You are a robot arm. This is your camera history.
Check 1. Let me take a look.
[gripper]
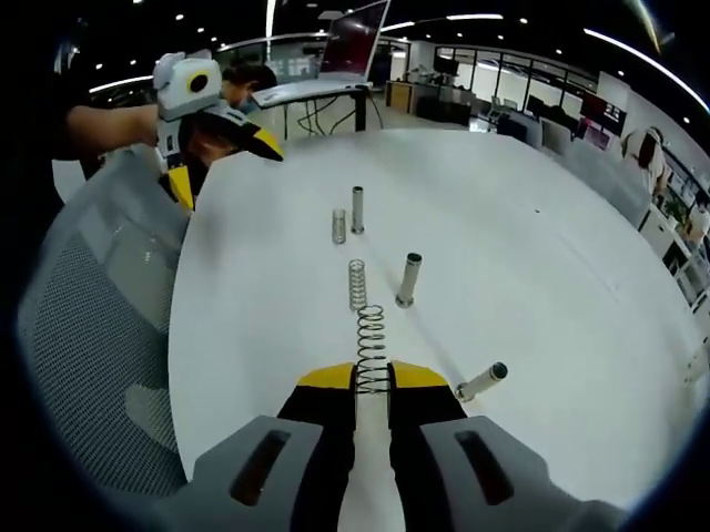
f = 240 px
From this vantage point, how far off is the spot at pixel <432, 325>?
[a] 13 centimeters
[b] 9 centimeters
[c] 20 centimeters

[c]

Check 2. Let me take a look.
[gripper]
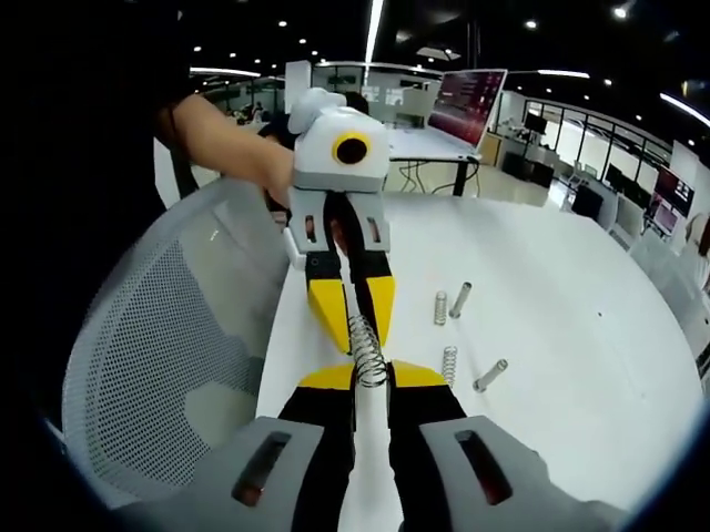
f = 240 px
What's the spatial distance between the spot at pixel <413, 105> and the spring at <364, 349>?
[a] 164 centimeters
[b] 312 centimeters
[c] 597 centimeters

[c]

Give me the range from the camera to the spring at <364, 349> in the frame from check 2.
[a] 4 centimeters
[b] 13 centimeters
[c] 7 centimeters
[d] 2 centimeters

[b]

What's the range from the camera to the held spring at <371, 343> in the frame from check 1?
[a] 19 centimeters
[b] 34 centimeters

[a]

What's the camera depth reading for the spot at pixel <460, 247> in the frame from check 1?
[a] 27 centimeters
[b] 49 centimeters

[a]

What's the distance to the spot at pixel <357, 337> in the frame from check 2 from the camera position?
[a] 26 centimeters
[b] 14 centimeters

[b]

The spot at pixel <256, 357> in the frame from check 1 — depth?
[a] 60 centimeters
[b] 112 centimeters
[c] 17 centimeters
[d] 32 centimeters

[c]

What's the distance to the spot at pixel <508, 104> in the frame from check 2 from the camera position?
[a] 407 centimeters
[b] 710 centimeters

[a]

